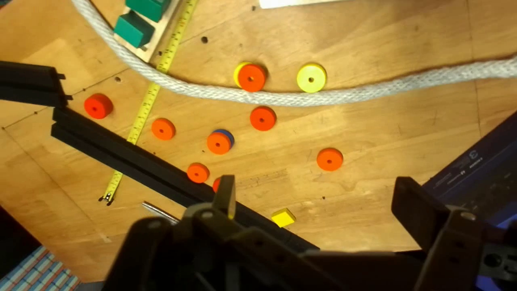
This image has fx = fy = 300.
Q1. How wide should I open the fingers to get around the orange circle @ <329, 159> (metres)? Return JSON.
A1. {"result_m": 0.038}

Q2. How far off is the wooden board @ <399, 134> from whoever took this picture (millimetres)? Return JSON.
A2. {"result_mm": 404}

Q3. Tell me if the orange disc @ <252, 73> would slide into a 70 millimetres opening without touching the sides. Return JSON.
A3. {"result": true}

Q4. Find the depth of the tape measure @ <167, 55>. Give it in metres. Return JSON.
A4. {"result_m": 0.410}

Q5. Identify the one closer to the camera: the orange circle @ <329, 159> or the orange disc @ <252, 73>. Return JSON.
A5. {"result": "orange disc"}

